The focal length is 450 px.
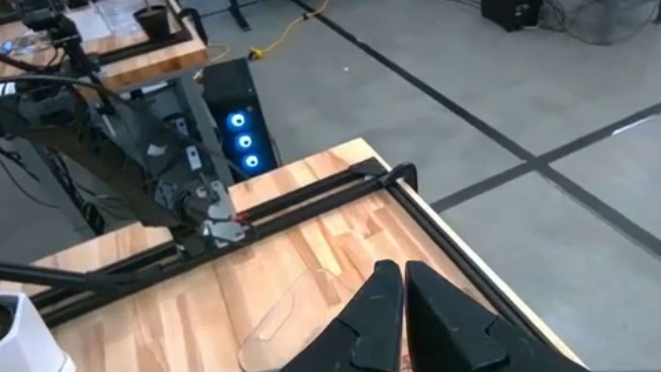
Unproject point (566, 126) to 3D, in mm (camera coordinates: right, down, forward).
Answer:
(1301, -332, 2384)

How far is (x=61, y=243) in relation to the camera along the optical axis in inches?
84.40

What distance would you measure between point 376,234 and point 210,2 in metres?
4.963

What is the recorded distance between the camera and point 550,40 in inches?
127.39

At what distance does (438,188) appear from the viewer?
2.171m

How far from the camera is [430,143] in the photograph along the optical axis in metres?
2.483

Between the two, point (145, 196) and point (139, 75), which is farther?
point (139, 75)

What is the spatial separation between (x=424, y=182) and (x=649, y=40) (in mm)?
2151

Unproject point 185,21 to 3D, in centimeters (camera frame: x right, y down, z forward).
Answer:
(-57.1, -65.1, 186.6)

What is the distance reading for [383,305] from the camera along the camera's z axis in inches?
3.08

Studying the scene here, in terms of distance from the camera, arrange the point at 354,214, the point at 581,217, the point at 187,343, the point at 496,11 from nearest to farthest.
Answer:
the point at 187,343 < the point at 354,214 < the point at 581,217 < the point at 496,11

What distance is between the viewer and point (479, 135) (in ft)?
8.064

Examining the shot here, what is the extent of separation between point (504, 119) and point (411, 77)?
828 mm

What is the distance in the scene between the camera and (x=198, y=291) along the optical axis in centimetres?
75.6

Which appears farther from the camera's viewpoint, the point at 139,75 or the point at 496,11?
the point at 496,11

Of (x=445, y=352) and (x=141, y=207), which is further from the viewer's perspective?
(x=141, y=207)

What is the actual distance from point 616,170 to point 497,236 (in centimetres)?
73.9

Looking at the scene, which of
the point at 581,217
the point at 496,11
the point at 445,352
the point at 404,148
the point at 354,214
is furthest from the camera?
the point at 496,11

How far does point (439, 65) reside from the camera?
321.2 centimetres

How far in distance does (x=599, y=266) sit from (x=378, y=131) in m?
1.425

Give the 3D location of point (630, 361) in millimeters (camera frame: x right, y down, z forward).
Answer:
(959, 562, 1328)

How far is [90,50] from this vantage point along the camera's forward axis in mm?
1706

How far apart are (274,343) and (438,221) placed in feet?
1.112
